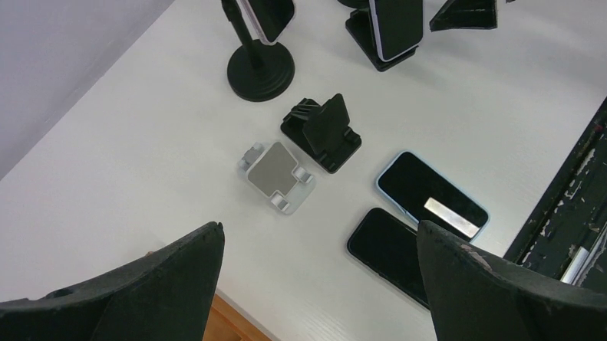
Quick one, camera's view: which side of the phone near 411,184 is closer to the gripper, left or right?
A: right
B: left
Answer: B
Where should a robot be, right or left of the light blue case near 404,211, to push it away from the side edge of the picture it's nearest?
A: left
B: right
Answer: B
